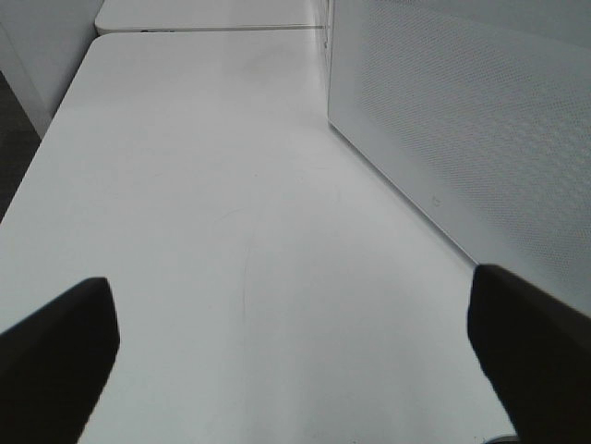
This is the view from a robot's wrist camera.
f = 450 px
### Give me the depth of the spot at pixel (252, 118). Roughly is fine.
Approx. 22 in

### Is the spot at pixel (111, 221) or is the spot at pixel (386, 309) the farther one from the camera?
The spot at pixel (111, 221)

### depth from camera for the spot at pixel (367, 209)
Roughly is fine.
Approx. 18 in

